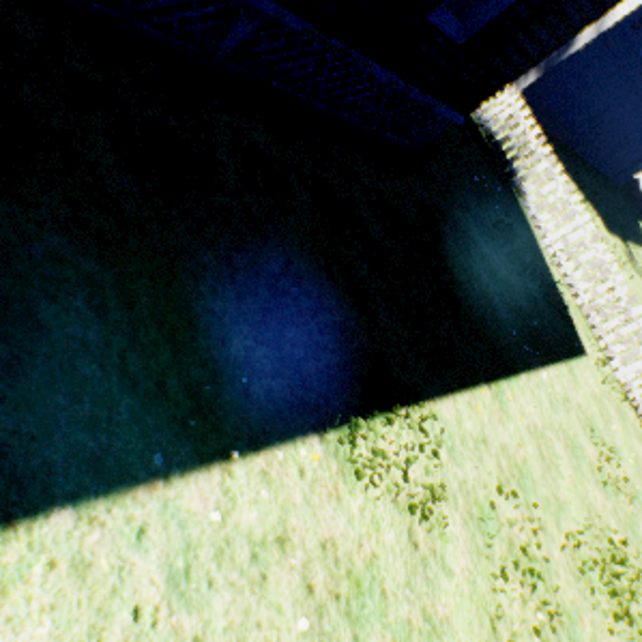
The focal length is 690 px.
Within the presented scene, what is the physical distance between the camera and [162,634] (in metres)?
4.09

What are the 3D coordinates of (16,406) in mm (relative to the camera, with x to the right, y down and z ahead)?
(-1675, 476, 4138)

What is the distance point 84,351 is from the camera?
467 cm

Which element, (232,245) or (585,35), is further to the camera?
(585,35)

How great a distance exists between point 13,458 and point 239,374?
196 centimetres

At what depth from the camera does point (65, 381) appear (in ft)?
14.6

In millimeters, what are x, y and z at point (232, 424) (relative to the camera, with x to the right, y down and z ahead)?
(-626, 770, 5319)

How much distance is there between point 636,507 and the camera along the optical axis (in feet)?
38.1

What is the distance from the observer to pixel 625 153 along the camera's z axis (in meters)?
33.8

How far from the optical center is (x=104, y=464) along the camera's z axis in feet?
14.3

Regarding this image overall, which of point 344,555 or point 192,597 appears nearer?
point 192,597

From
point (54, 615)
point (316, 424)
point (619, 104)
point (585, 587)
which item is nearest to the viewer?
point (54, 615)

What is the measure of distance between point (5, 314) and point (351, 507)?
3.05 meters

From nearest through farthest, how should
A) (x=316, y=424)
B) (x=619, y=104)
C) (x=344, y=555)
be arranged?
(x=344, y=555)
(x=316, y=424)
(x=619, y=104)

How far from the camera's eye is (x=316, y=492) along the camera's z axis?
563cm

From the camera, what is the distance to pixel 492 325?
10619mm

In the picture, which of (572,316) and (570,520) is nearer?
(570,520)

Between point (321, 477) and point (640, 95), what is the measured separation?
1089 inches

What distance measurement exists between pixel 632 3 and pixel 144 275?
2105 centimetres

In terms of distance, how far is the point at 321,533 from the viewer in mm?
5435

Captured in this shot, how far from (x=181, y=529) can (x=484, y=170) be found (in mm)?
12524

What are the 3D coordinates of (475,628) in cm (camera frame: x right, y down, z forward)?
(146, 284, 632)

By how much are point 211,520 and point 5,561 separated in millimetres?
1343
